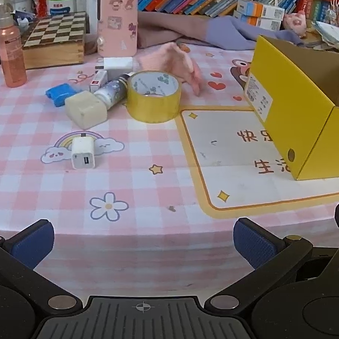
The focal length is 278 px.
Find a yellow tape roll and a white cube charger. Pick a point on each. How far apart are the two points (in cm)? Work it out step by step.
Yellow tape roll: at (153, 95), depth: about 38.1 cm
White cube charger: at (83, 155), depth: about 31.2 cm
Difference in the image plane: about 11.6 cm
Depth difference = 38.1 - 31.2 = 6.9 cm
Straight-line distance = sqrt(difference in the image plane^2 + depth difference^2) = sqrt(11.6^2 + 6.9^2) = 13.5 cm
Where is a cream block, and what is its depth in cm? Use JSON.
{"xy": [85, 111], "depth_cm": 36.7}
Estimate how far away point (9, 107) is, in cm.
42.0
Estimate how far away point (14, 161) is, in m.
0.328
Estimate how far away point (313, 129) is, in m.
0.287
